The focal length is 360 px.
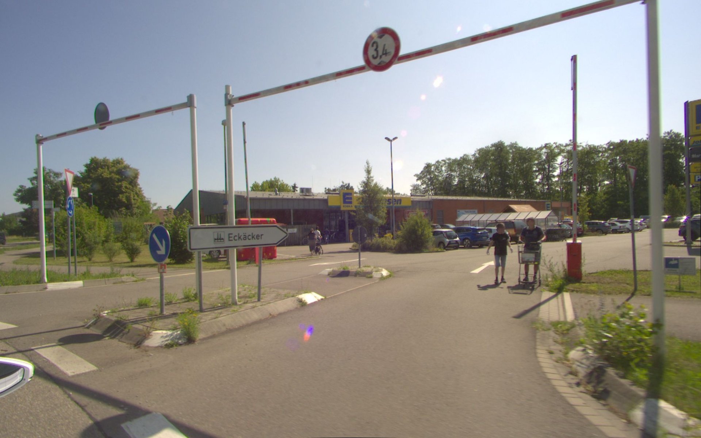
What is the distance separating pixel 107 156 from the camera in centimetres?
5096

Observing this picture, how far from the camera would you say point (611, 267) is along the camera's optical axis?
13139mm

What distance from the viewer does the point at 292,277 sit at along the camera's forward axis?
37.9 ft

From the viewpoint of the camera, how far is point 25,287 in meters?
9.08

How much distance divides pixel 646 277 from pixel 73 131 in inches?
628

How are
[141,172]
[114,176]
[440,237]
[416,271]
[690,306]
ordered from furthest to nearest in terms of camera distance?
[141,172] → [114,176] → [440,237] → [416,271] → [690,306]

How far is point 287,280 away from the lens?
1089 centimetres

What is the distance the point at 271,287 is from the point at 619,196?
306 ft

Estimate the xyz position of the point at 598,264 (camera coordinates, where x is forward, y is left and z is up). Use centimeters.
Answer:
(1412, -975, -145)

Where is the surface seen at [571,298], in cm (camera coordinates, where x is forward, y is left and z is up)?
(795, -490, -155)

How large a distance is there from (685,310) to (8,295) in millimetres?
14369

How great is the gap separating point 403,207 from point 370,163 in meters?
15.6

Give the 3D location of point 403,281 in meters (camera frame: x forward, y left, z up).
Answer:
(10.49, -1.54, -1.56)

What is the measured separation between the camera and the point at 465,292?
338 inches

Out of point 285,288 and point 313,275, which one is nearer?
point 285,288

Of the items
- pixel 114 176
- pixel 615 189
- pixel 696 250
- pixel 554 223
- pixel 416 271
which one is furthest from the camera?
pixel 615 189

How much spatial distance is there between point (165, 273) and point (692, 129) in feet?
92.0

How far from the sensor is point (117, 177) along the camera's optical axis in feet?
163

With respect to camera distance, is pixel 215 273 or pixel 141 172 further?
pixel 141 172

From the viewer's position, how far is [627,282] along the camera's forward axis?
9.80 metres

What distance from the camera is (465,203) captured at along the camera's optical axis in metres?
59.2

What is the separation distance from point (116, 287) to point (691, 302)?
532 inches

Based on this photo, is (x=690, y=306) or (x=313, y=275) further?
(x=313, y=275)
